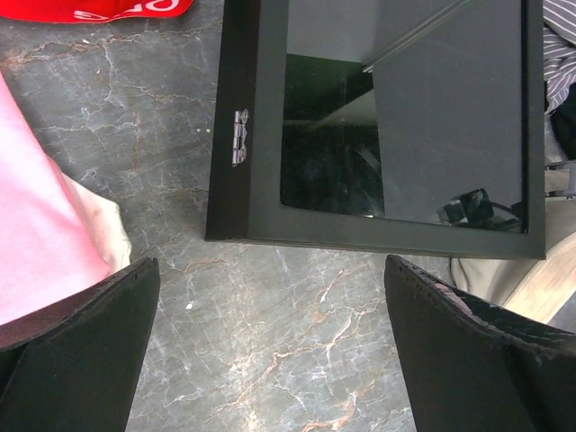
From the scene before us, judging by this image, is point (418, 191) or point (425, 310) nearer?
point (425, 310)

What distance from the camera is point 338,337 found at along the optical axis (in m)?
0.330

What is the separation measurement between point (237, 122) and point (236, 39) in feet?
0.247

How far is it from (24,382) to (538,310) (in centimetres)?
41.6

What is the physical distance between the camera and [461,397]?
89mm

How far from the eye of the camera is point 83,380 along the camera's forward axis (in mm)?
88

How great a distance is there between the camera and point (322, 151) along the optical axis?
0.230 m

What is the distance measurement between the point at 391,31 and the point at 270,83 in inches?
4.17

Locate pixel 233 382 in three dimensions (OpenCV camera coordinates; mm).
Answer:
(-41, 125, 290)

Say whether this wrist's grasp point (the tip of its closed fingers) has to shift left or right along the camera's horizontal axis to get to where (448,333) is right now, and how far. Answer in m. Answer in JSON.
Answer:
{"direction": "right", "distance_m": 0.046}

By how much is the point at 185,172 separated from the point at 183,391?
158mm

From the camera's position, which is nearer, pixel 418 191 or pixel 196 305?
pixel 418 191

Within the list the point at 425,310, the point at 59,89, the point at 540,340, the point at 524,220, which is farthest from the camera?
the point at 524,220

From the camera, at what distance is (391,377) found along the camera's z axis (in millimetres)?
350

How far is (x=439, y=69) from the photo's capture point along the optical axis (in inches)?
10.99

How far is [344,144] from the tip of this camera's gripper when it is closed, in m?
0.116

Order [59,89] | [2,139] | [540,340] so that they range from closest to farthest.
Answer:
[540,340] < [2,139] < [59,89]

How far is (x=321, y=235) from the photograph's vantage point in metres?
0.221

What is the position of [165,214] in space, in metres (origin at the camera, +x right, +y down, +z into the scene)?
(-0.089, -0.001, 0.278)

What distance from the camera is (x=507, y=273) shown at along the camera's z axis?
369mm

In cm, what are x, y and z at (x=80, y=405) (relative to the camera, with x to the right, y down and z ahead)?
(-4.8, 4.3, 8.7)

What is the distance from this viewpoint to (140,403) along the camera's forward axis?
10.34 inches

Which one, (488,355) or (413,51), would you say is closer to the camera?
(488,355)

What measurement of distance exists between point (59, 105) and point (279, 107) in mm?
154

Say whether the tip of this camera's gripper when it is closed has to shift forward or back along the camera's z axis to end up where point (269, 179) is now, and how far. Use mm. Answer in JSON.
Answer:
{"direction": "forward", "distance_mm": 61}

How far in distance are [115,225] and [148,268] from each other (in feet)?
0.429

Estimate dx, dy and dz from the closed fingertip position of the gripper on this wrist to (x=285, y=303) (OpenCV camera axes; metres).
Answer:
(0.005, 0.051, 0.163)
